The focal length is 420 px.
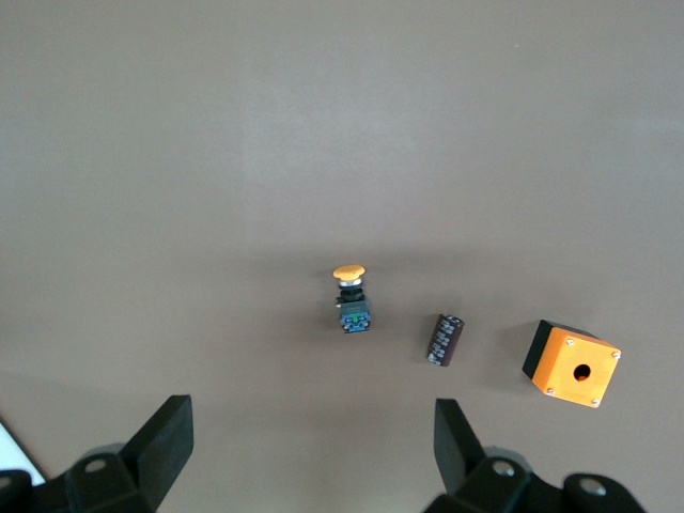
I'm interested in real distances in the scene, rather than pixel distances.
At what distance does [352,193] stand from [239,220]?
0.471 feet

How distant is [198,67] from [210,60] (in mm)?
17

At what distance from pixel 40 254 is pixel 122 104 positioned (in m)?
0.22

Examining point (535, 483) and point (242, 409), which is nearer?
point (535, 483)

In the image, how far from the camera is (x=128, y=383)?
55.4 centimetres

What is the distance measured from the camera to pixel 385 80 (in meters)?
0.49

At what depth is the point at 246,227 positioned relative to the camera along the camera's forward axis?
0.52m

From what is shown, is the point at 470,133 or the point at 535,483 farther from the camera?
the point at 470,133

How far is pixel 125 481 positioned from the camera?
0.11 metres

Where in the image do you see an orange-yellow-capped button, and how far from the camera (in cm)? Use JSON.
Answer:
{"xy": [350, 294], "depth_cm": 51.4}

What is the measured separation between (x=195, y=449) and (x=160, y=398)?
88 mm

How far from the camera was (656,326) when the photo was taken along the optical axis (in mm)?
545

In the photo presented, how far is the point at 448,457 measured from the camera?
130 millimetres

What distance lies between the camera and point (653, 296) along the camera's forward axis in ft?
1.76

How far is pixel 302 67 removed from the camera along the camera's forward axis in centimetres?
48.5

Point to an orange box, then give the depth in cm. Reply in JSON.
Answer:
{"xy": [572, 363], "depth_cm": 48.8}

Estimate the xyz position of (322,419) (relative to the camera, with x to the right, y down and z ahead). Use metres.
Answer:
(-0.031, 0.221, 0.566)

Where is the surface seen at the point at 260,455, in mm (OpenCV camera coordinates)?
(-118, 276, 575)
